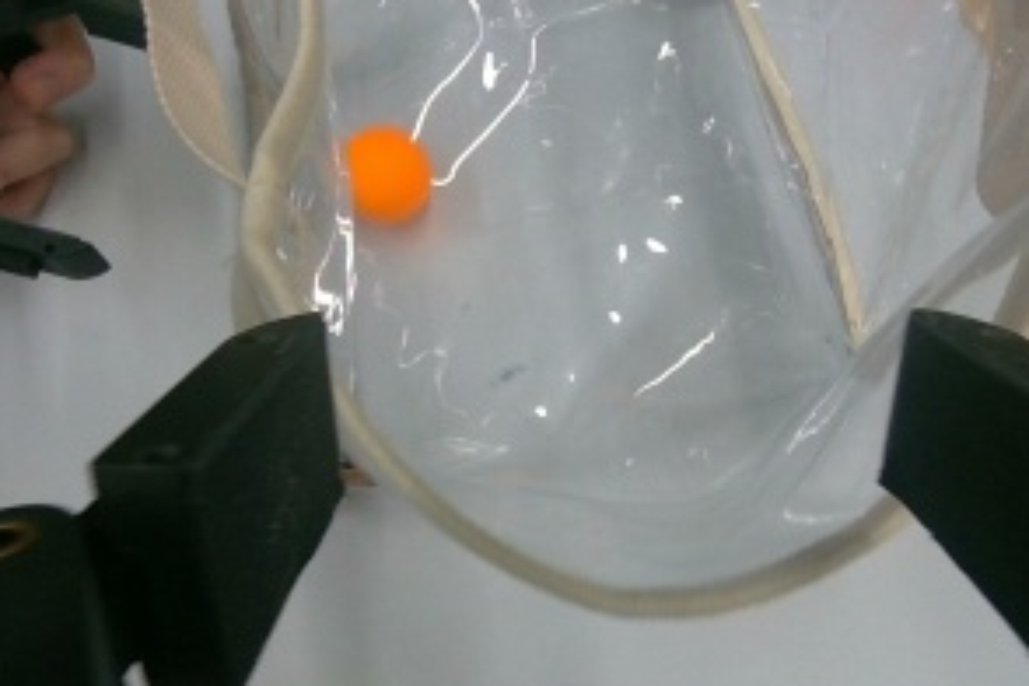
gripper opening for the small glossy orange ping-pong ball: 3 centimeters.
